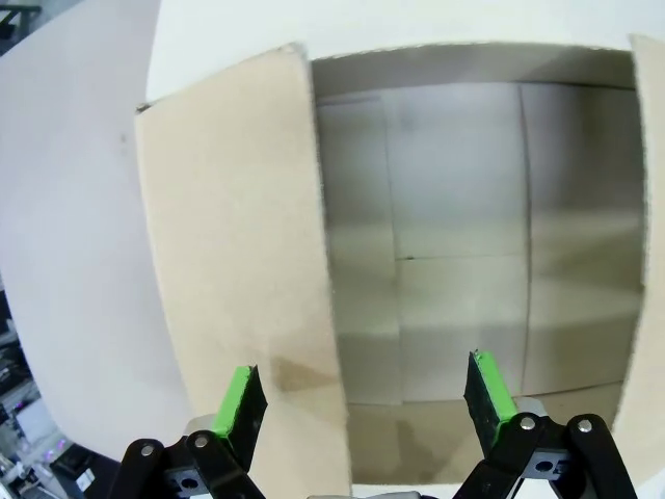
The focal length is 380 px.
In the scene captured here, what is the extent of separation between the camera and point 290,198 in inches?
4.89

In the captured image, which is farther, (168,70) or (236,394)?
(168,70)

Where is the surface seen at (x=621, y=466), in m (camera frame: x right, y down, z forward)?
(0.073, 0.053, 0.063)

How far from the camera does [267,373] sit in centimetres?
15.7

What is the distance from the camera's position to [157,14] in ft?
0.852

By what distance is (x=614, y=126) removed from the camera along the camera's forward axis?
21.0cm

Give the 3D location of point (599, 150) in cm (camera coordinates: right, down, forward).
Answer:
(19.3, -7.6, 21.8)

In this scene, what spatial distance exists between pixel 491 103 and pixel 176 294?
23.3cm

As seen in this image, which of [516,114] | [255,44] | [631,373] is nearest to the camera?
[631,373]

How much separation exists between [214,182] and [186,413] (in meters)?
0.318

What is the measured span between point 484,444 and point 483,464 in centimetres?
3.2

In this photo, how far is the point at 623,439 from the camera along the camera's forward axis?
0.419 feet

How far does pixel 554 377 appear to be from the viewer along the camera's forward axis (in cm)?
26.6

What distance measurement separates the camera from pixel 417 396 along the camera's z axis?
0.964 ft

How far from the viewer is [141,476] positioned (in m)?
0.078

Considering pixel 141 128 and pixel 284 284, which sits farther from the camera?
pixel 141 128

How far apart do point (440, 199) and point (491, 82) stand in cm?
9.1

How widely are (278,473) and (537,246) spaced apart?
22.5cm

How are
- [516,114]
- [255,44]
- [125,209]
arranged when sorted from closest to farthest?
[255,44] → [516,114] → [125,209]

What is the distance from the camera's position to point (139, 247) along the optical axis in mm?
322

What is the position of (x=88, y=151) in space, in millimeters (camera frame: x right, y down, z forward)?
(-241, -103, 309)

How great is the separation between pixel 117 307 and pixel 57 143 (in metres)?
0.190

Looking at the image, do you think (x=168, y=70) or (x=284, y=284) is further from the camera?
(x=168, y=70)
